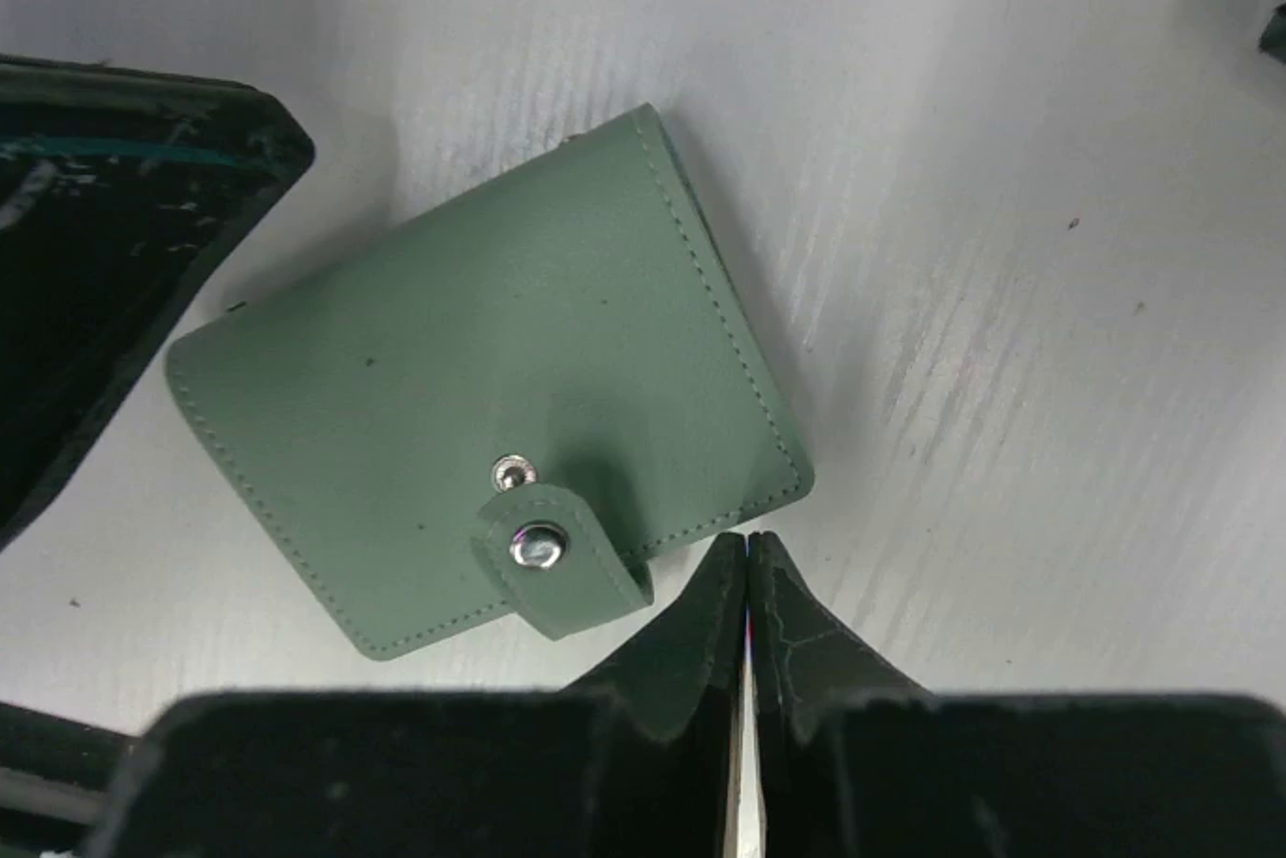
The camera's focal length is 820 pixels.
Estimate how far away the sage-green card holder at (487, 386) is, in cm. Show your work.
Real size ≈ 7.9 cm
Opposite edges: (400, 227), (601, 623)
Size in pixels = sqrt((601 - 400)^2 + (623 - 227)^2) = 444 px
Depth = focal length * real size / size in pixels = 820 * 7.9 / 444 = 14.6 cm
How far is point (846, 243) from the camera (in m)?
0.153
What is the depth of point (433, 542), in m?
0.159
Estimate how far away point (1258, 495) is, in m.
0.163
